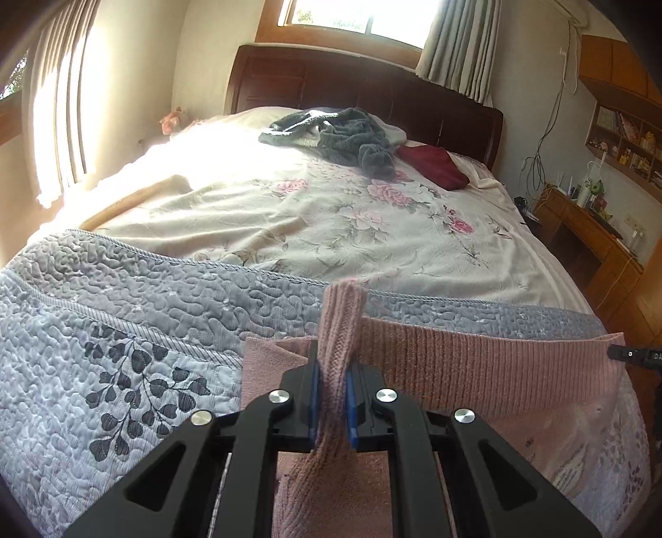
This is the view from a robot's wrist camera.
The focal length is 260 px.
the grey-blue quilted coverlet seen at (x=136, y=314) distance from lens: 26.4 cm.
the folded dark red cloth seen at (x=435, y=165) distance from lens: 100.2 cm.
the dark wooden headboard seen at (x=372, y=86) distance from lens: 117.6 cm.
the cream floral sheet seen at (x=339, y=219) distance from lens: 58.2 cm.
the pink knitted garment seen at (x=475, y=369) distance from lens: 14.7 cm.
